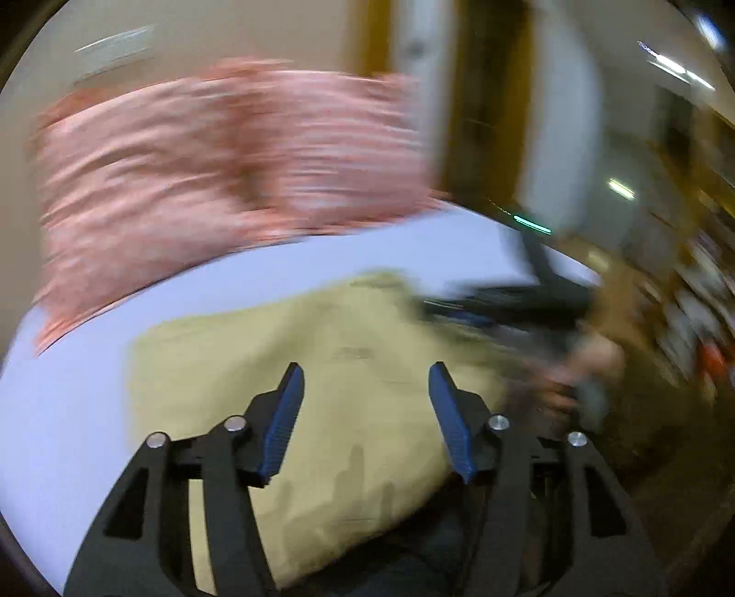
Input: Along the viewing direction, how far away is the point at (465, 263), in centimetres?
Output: Maybe 48.0 cm.
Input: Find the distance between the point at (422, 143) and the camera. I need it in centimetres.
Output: Looks like 62.6 cm.
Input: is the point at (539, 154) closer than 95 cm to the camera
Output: no
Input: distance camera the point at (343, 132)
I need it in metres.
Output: I'd estimate 0.483 m.
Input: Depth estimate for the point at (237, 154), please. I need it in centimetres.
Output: That's 48.1 cm.
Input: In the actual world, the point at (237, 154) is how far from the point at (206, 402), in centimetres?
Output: roughly 49.1 cm
